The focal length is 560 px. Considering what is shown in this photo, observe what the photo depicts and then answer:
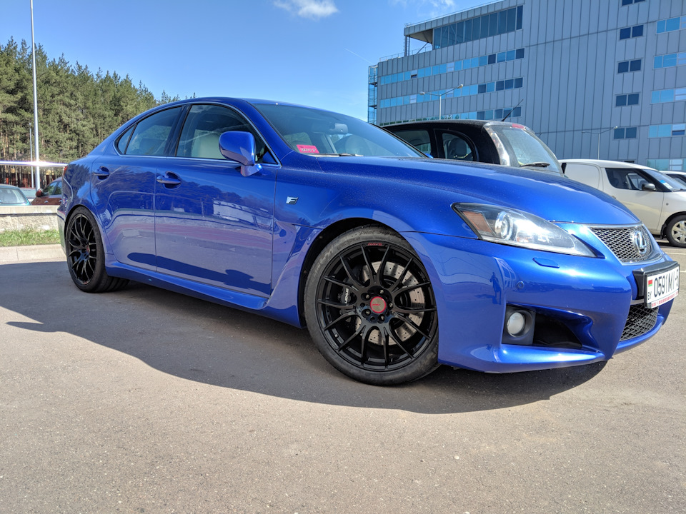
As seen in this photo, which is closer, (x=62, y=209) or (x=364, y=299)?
(x=364, y=299)

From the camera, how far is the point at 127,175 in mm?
4105

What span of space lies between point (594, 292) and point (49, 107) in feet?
195

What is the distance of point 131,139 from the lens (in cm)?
442

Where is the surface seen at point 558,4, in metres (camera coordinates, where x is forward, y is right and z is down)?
(42.81, 16.41, -19.24)

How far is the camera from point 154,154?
4027 millimetres

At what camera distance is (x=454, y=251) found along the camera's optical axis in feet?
7.73

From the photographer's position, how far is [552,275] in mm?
2273

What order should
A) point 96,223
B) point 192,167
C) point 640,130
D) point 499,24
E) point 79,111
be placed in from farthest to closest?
point 79,111 > point 499,24 > point 640,130 > point 96,223 > point 192,167

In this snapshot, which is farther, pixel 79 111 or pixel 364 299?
pixel 79 111

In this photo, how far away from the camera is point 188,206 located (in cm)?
350

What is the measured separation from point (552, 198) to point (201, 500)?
6.29 ft

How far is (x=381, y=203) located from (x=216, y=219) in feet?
3.82

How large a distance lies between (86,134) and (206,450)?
205 ft

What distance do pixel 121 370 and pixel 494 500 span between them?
195 centimetres

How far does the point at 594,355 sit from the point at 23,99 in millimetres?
59031

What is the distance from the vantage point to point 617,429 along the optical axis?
225 centimetres

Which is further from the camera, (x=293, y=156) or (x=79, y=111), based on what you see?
(x=79, y=111)

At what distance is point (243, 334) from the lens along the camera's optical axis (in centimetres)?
356

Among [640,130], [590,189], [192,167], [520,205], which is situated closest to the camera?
[520,205]

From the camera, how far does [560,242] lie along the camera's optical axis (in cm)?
236

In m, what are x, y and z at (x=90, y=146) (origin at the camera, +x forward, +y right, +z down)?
(57.47, -25.83, -11.29)

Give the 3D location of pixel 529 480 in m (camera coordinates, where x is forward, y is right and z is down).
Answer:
(1.85, 0.61, 0.74)
